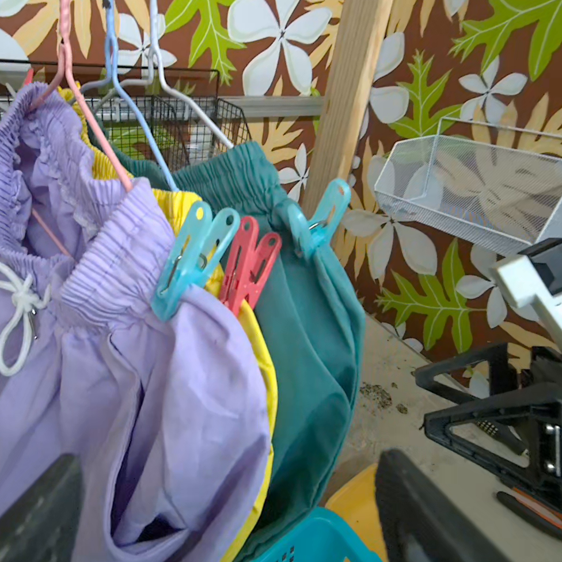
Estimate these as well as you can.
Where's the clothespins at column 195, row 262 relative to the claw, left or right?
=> Left.
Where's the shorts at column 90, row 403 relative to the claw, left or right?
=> Left.
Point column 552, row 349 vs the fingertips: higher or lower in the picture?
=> Higher.
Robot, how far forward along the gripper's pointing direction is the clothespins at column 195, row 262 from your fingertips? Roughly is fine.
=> ~9 cm.
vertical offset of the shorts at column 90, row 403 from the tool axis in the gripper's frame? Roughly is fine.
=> Down by 9 cm.
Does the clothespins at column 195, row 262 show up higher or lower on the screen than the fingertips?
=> Higher.
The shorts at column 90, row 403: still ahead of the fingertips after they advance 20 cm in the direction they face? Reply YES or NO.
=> NO.
